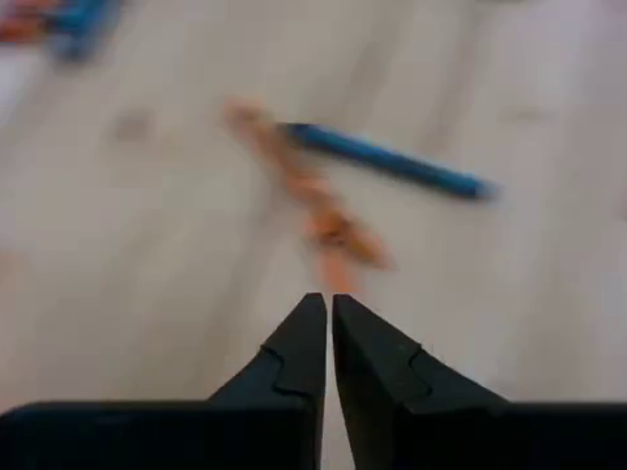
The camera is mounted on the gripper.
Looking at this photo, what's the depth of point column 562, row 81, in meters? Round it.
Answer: Around 0.21 meters
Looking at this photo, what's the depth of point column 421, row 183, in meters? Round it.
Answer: Around 0.18 meters
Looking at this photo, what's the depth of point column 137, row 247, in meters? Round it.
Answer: Around 0.15 meters
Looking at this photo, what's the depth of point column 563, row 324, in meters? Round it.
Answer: Around 0.18 meters
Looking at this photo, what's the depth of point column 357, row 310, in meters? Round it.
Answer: Around 0.10 meters
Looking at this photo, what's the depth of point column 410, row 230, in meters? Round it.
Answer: Around 0.18 meters
